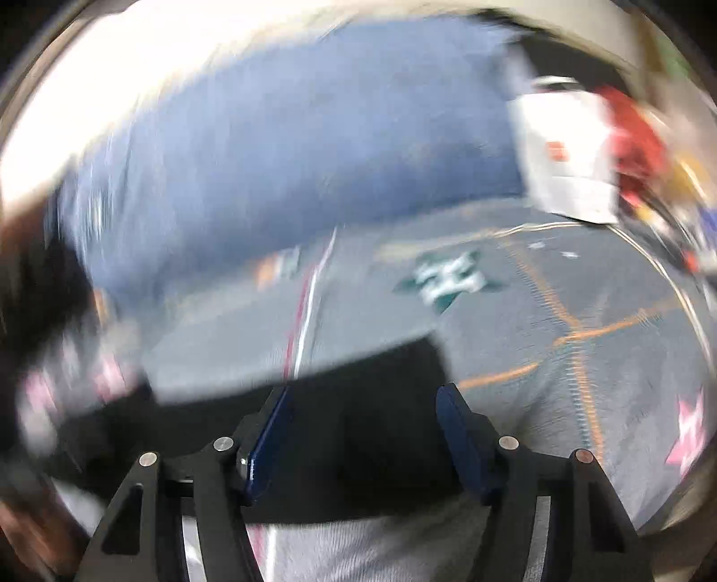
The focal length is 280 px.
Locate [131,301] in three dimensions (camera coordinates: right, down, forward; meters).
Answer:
(-0.548, -0.031, 0.494)

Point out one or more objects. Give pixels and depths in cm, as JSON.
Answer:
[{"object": "pants", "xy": [359, 448], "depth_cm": 16.2}]

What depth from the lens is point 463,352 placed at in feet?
0.674

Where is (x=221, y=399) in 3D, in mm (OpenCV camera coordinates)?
(-127, 78, 221)

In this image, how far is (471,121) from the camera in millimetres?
387

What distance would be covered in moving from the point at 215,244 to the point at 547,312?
0.529 meters

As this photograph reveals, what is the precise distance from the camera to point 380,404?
179 mm

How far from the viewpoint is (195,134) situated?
38.0cm

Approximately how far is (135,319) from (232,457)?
1.884 ft

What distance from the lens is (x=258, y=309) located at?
1.038 feet

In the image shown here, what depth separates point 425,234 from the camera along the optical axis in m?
0.362

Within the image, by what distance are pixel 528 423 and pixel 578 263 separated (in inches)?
8.43

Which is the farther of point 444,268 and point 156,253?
point 156,253

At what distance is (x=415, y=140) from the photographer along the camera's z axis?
1.324ft

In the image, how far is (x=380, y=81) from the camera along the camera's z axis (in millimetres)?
364

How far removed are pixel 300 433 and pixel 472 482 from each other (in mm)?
144

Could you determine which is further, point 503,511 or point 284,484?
point 284,484

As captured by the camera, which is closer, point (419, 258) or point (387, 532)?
point (387, 532)
